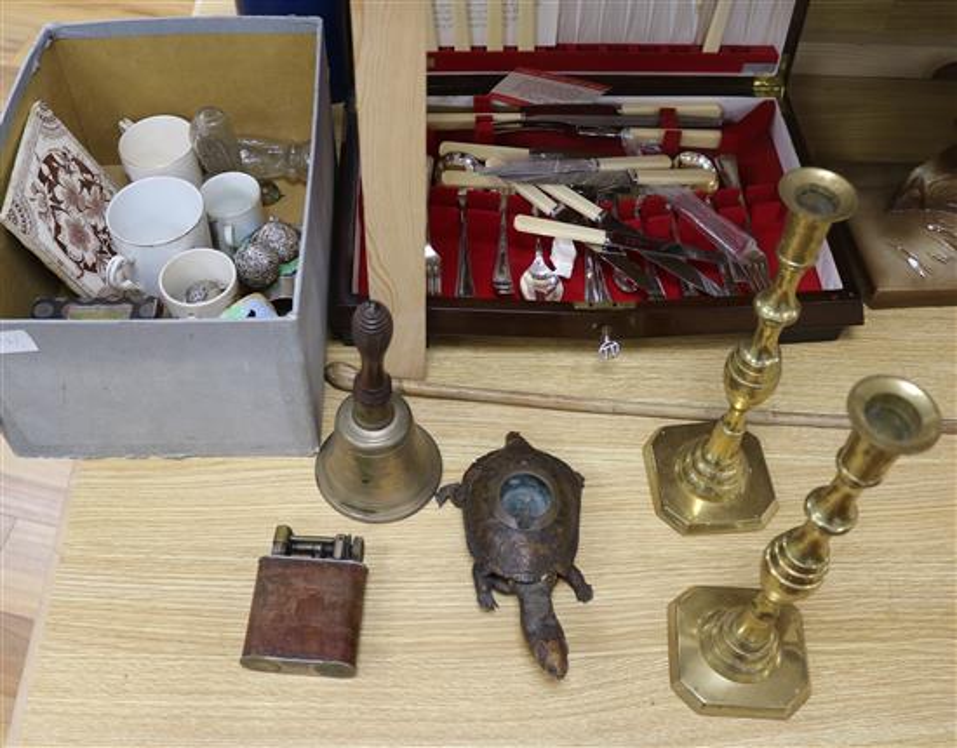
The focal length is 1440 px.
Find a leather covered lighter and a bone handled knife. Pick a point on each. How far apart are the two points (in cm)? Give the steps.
Leather covered lighter: at (307, 606), depth ≈ 95.1 cm
Bone handled knife: at (618, 246), depth ≈ 112.7 cm
Gap across the image ≈ 33.8 cm
Depth gap = 112.7 - 95.1 = 17.6 cm
Straight-line distance = √(gap across the image² + depth gap²) = √(33.8² + 17.6²) = 38.1 cm
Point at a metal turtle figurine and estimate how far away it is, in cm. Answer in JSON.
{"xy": [524, 538], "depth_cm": 96.4}
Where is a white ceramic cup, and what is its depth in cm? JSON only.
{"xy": [152, 230], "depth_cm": 111.9}
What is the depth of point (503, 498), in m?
0.98
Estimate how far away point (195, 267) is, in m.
1.07
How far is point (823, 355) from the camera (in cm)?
111.8
